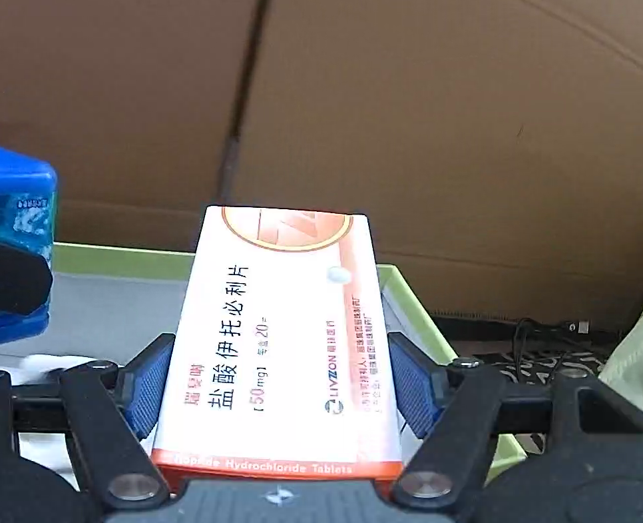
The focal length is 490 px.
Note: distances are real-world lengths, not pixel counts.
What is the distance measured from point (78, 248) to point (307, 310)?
0.170 meters

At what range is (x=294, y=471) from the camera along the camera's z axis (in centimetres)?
10.4

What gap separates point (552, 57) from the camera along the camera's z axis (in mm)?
343

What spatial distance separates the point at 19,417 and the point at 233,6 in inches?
10.70

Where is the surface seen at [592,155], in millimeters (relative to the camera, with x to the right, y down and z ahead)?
(251, -91, 401)

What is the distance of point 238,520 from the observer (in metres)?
0.053

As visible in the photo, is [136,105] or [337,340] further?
[136,105]

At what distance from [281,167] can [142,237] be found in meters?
0.110

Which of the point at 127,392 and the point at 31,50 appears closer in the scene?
the point at 127,392

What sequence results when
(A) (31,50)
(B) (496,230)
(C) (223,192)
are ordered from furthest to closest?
1. (B) (496,230)
2. (C) (223,192)
3. (A) (31,50)

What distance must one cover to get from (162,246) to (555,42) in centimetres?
34.4

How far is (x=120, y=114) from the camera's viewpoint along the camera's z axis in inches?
11.25

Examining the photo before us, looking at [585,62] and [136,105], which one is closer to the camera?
[136,105]

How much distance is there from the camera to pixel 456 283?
42.7cm

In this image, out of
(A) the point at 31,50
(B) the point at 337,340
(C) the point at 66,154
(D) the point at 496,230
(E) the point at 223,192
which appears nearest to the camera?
(B) the point at 337,340

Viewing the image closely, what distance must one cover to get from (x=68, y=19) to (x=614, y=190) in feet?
1.604

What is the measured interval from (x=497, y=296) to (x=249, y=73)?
0.304 m

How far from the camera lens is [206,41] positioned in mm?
280

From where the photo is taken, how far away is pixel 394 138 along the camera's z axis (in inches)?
13.50

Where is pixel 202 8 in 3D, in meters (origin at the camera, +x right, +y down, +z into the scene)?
(-0.071, -0.153, 0.268)

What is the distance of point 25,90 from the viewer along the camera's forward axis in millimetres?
257

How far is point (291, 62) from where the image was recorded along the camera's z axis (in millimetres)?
298

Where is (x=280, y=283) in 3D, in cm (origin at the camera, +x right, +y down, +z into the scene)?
(-1.2, 0.7, 14.7)
